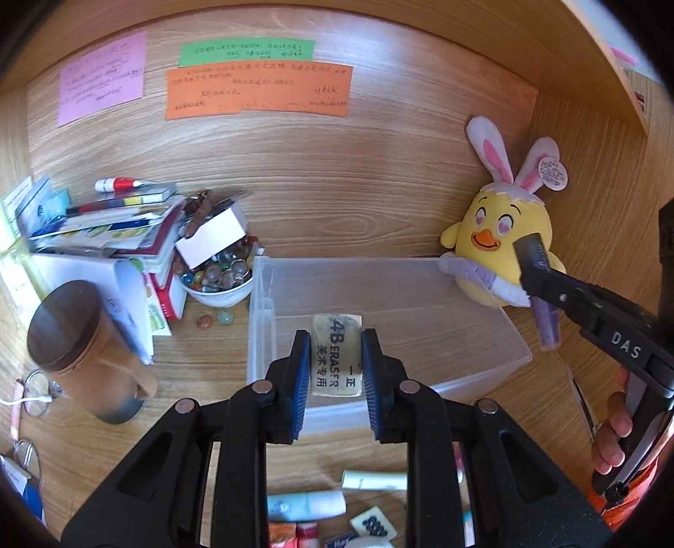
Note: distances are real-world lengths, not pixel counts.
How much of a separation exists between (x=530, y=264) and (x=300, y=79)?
0.282 metres

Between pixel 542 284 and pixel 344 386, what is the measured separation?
14.8 cm

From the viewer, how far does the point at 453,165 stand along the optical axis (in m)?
0.336

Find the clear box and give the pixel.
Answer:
(516, 342)

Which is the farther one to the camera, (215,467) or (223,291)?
(223,291)

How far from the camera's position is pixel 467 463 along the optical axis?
5.1 cm

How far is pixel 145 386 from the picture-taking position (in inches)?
5.73

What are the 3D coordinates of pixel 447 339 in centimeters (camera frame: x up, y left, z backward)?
(-8.3, -13.9, -29.7)

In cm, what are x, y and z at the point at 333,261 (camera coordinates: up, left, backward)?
(1.2, 0.3, -27.1)

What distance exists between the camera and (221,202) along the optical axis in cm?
24.6

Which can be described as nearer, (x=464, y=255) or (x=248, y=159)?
(x=248, y=159)

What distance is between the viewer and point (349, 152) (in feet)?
0.970

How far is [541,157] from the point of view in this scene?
0.269m

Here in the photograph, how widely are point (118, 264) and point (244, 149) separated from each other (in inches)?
7.38

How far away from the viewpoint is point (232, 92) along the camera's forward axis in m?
0.213

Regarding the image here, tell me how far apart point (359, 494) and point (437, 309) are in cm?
25.5

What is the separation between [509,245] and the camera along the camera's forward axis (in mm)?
279

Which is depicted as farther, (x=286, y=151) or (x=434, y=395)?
(x=286, y=151)
